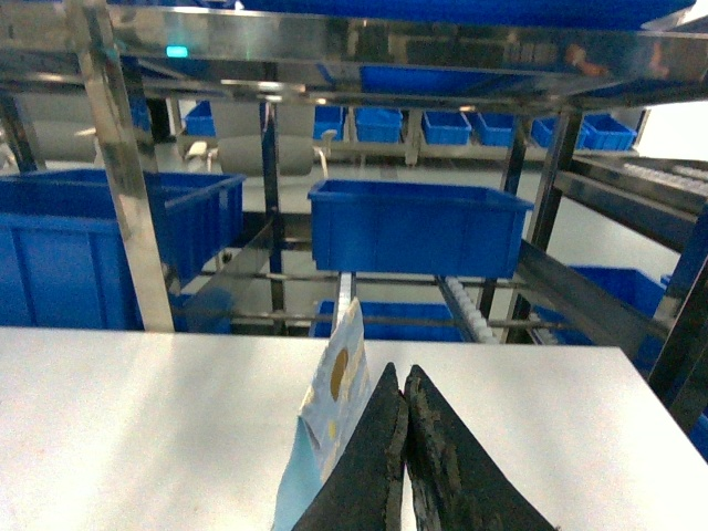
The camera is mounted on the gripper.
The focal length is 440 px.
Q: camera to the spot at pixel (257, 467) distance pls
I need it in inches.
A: 15.3 inches
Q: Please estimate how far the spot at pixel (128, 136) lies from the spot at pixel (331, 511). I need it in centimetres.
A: 46.2 centimetres
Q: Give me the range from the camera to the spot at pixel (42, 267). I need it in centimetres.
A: 58.1 centimetres
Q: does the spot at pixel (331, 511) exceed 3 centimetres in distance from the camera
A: yes
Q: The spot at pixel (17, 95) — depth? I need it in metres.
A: 1.084 metres
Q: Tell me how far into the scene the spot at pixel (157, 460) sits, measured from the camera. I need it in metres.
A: 0.392 metres
